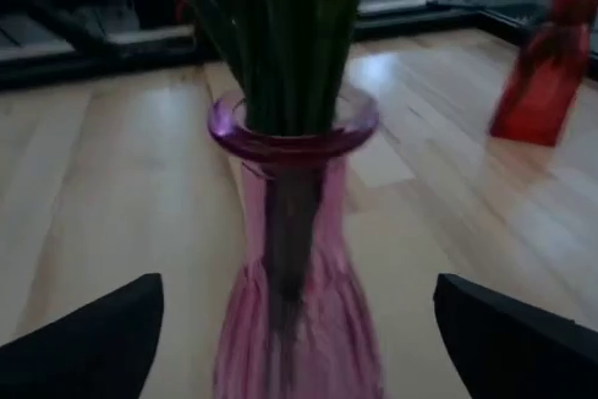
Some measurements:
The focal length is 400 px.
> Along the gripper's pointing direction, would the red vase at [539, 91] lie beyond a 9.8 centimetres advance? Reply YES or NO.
YES.
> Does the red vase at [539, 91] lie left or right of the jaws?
Right.
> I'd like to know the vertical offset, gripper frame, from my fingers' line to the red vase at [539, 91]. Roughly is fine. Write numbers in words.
Four centimetres up.
